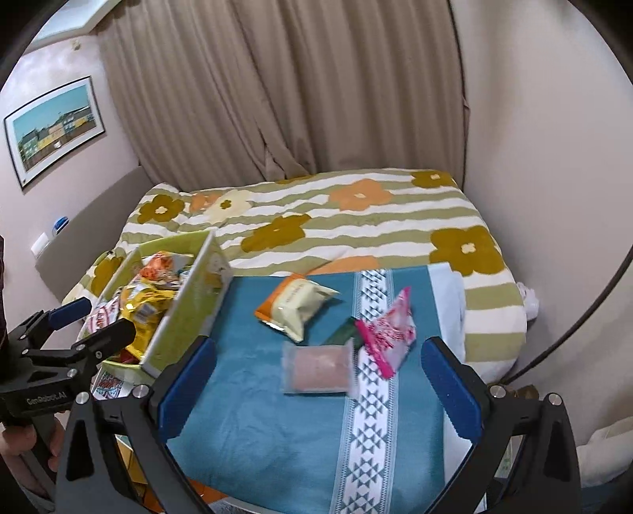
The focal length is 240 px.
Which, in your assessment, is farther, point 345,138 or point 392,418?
point 345,138

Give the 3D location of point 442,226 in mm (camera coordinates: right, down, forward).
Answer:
(452, -156, 776)

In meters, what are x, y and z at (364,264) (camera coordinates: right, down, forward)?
(0.145, -0.017, 0.734)

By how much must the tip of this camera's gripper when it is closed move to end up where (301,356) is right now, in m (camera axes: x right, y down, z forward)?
(-0.022, 0.082, 0.187)

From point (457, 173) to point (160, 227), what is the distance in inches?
67.31

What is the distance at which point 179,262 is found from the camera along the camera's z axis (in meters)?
0.431

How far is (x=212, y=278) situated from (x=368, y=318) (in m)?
0.289

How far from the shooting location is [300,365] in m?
0.309

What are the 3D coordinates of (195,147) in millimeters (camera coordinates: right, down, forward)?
(-784, -792, 1279)

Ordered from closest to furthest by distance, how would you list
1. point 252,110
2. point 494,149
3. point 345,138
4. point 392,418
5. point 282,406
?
point 392,418, point 282,406, point 494,149, point 252,110, point 345,138

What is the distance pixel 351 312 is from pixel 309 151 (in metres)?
1.178

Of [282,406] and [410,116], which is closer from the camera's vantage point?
[282,406]

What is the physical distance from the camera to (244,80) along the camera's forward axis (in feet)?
3.063

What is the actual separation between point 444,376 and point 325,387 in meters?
0.227

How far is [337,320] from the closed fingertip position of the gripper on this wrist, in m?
0.269

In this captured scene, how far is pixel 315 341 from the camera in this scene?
1.211ft

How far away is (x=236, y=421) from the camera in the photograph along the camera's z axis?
28.6cm

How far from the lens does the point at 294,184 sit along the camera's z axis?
1.221 metres

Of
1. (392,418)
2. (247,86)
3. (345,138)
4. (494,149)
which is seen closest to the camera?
(392,418)

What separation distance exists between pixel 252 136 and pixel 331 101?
0.491 m

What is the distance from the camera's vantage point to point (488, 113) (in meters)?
0.747

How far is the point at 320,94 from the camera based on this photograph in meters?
1.041

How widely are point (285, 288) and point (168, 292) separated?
0.186m

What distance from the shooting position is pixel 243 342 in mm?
385

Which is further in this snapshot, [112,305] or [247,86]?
[247,86]

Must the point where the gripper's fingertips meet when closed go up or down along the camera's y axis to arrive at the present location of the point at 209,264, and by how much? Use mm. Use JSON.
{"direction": "up", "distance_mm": 46}

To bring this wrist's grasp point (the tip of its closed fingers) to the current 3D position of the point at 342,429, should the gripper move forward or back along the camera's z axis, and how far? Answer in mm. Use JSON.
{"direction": "forward", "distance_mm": 133}
